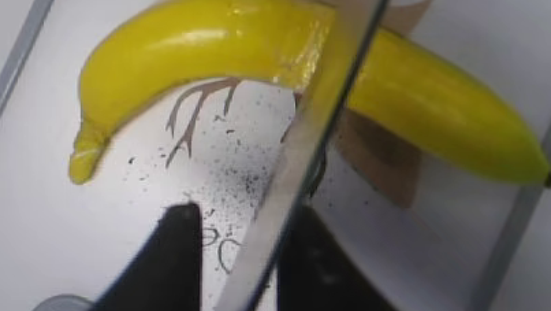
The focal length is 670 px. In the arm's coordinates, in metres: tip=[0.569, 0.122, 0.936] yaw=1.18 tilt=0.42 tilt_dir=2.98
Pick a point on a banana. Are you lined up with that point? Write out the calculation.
Banana: pixel (248, 36)
Spot straight below the gripper: (274, 178)
Error right in the picture ≈ -0.009 m
Error up in the picture ≈ 0.054 m
Picture right, in the arm's axes = (cos(yaw), sin(yaw)) = (cos(1.18), sin(1.18)) = (0.381, 0.925)
Picture up, in the arm's axes = (-sin(yaw), cos(yaw)) = (-0.925, 0.381)
Move = error right × picture right + error up × picture up = -0.009 × (0.381, 0.925) + 0.054 × (-0.925, 0.381) = (-0.053, 0.012) m
Target = tip + move = (0.569, 0.122) + (-0.053, 0.012) = (0.516, 0.134) m
Distance to move = √((-0.053)² + 0.012²) = 0.054 m
Lined up (within 0.02 m)? 0.054 ≥ 0.02, so no
